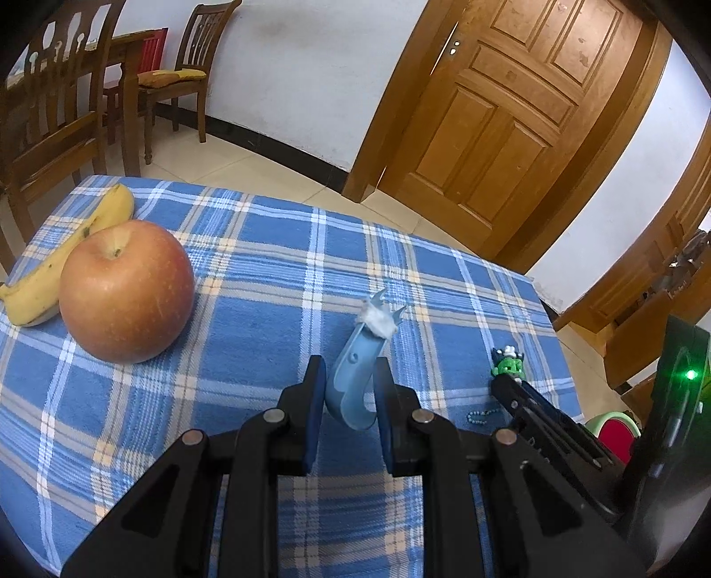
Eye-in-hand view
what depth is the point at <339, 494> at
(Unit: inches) 4.3 inches
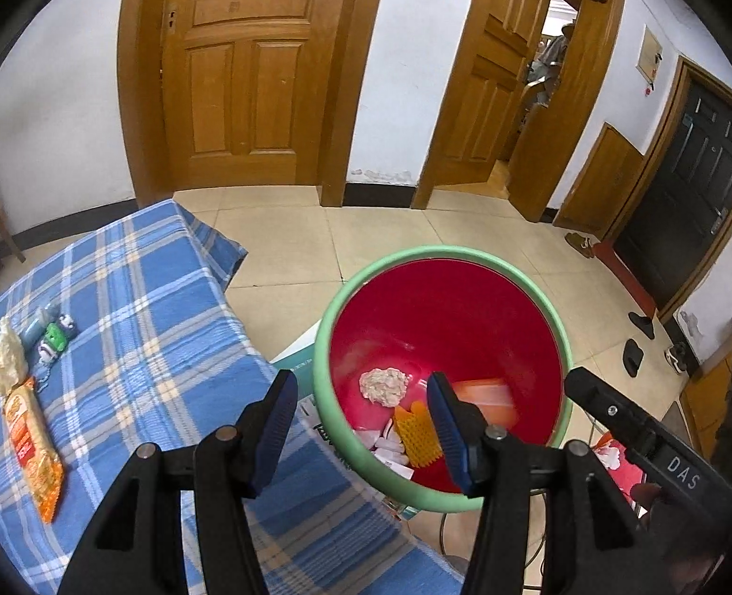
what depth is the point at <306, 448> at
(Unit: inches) 5.6 inches
